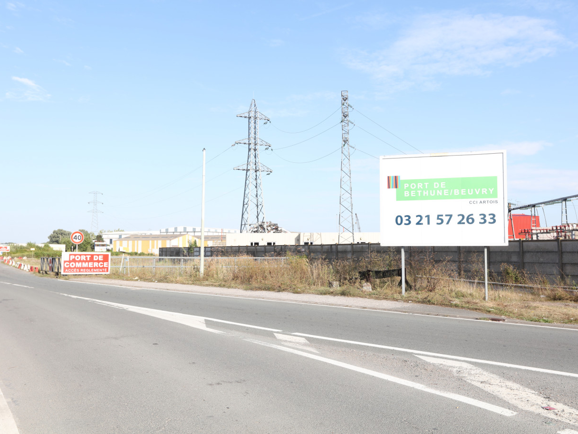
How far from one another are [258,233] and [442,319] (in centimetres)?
5403

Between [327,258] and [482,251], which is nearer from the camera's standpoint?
[482,251]

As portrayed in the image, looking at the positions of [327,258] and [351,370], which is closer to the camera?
[351,370]

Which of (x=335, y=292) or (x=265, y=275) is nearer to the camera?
(x=335, y=292)

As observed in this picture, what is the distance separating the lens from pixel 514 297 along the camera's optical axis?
45.5 ft

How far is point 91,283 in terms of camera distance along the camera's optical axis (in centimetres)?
2337

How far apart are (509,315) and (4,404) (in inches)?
410

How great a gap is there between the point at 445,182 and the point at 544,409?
1066 cm

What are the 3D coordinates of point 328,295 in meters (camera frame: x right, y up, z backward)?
(1.40, -2.78, -15.80)

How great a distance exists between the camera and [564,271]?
625 inches

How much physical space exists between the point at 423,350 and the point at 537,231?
3069 centimetres

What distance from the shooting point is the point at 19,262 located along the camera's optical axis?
48.2 meters

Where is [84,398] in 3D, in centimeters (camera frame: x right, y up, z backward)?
(-241, -214, -525)

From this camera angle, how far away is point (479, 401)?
16.2ft

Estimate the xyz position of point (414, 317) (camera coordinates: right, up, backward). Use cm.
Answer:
(307, -245, -1102)

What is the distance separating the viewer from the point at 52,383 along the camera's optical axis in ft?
19.3

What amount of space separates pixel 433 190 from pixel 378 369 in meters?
9.65

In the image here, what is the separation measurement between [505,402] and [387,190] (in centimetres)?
1086

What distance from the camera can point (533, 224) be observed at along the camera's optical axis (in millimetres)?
47420

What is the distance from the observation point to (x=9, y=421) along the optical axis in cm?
465

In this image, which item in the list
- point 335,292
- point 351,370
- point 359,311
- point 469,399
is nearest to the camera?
point 469,399

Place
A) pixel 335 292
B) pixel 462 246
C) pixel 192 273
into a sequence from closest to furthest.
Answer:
pixel 335 292 < pixel 462 246 < pixel 192 273

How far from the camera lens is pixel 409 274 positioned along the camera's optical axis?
16714 millimetres
